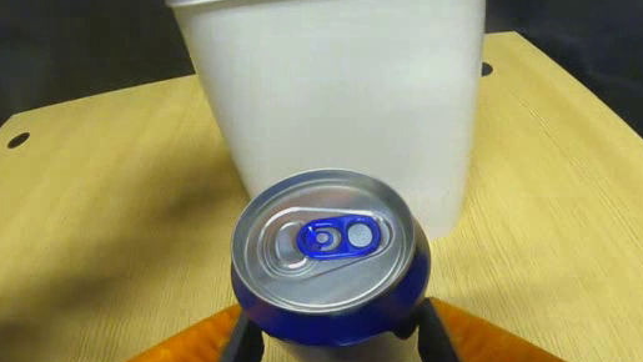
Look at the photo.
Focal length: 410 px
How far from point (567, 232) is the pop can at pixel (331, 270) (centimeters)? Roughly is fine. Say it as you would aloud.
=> Twenty-three centimetres.
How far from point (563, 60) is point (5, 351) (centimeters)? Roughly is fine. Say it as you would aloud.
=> Seventy-two centimetres.
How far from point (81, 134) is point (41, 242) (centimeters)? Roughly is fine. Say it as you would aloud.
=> Twenty-one centimetres.
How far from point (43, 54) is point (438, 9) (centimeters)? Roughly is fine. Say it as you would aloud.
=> Sixty-three centimetres.
